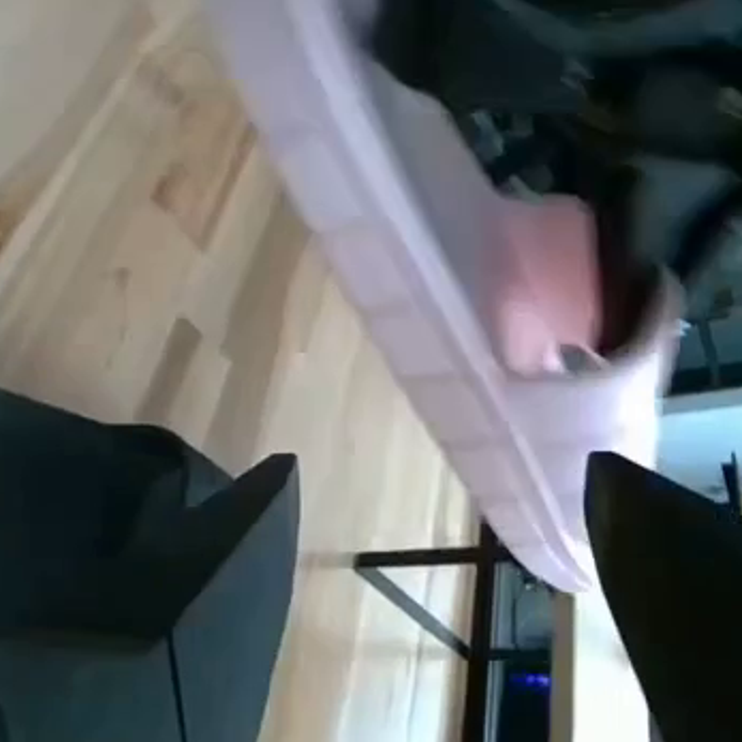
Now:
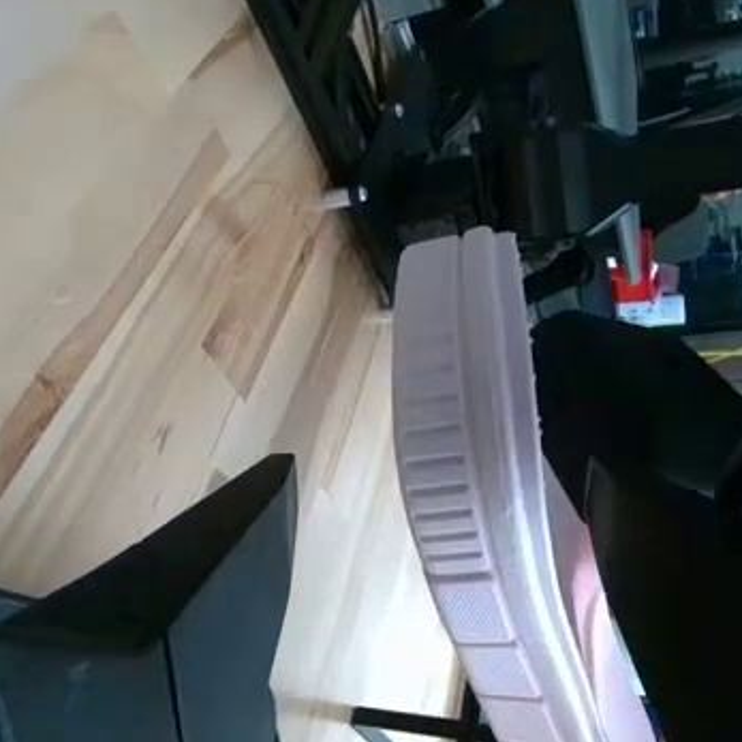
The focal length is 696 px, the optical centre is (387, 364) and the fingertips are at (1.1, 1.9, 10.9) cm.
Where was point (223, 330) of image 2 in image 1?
[173, 185]
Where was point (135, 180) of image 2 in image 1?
[61, 36]
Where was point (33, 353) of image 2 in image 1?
out of view
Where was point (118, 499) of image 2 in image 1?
[82, 329]
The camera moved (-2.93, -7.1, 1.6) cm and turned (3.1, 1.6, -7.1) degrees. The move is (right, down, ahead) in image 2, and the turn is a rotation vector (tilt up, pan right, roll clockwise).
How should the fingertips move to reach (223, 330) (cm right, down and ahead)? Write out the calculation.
Same point in image 1: (173, 185)
Lens distortion: small
Corrected for the turn = (173, 185) rotated by (-3.1, -1.6, 7.1) degrees = (176, 197)
Disparity in y = 197 - 330 = -133 px
Pixels from centre = 197 - 364 = -167 px
Depth = (focal length * move down - pixels from centre * move ahead) / disparity = (696 * (-7.1) - (-167) * 1.6) / (-133) = (-4941.6 - (-267.2)) / (-133) = -4674.4 / (-133) = 35.1 cm
Right of the camera = (x - centre x) * depth / focal length = (223 - 387) * 35.1 / 696 = -8.3 cm
Down from the camera = (y - centre y) * depth / focal length = (330 - 364) * 35.1 / 696 = -1.7 cm
Offset = (right, down, depth) - fingertips = (-8.3, -1.7, 35.1) - (1.1, 1.9, 10.9) = (-9.4, -3.6, 24.2) cm
If I closed now, would that point be between the fingertips? no
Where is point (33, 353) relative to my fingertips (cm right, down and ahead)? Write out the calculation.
Same point in image 1: out of view, so can't triangulate
Depth by eye ≈ 24.8 cm
Right of the camera = (x - centre x) * depth / focal length = (33 - 387) * 24.8 / 696 = -12.6 cm
Down from the camera = (y - centre y) * depth / focal length = (353 - 364) * 24.8 / 696 = -0.4 cm
Offset = (right, down, depth) - fingertips = (-12.6, -0.4, 24.8) - (1.1, 1.9, 10.9) = (-13.7, -2.3, 13.9) cm
If I closed now, would that point be between the fingertips? no
